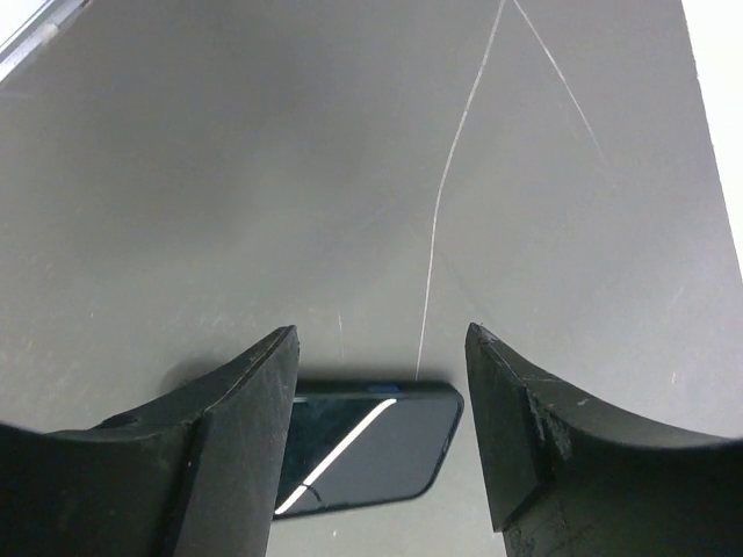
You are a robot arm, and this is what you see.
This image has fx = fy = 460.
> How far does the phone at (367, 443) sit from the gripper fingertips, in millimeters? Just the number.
103
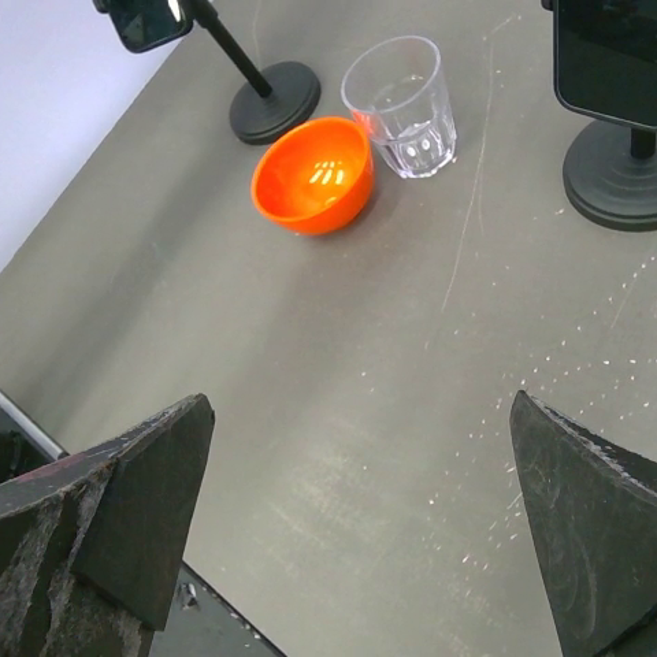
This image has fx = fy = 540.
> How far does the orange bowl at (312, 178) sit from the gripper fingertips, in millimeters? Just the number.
380
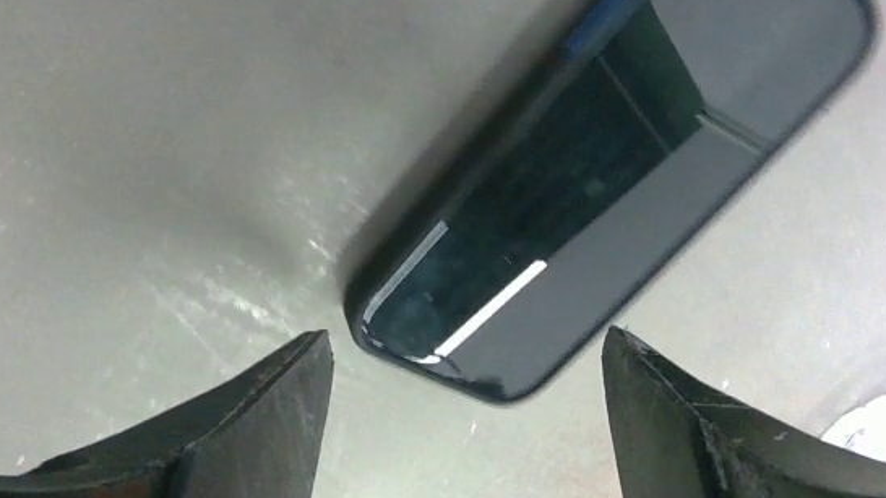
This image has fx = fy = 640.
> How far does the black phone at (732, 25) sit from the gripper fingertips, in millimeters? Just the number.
100
